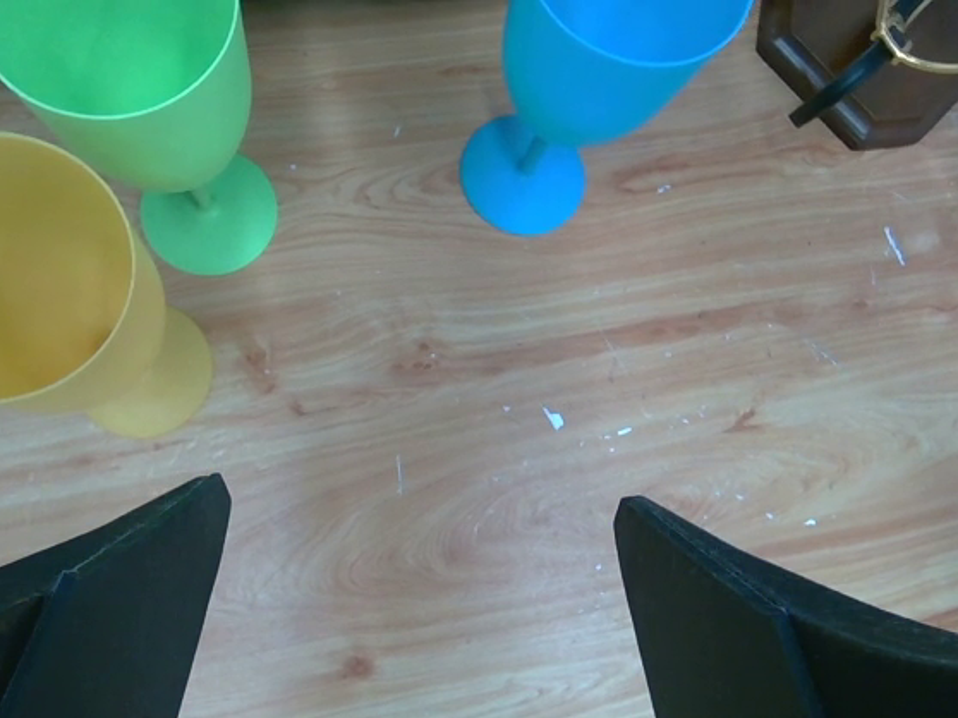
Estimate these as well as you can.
Printed on a clear overhead transparency and flipped over, which side of the blue goblet seen at (593, 67) would the green cup seen at (139, 85) show up on, left or right? right
To slide the green cup seen at (139, 85) until it touches the blue goblet seen at (593, 67), which way, right or left, must the green cup seen at (139, 85) be pushed as seen in the image? right
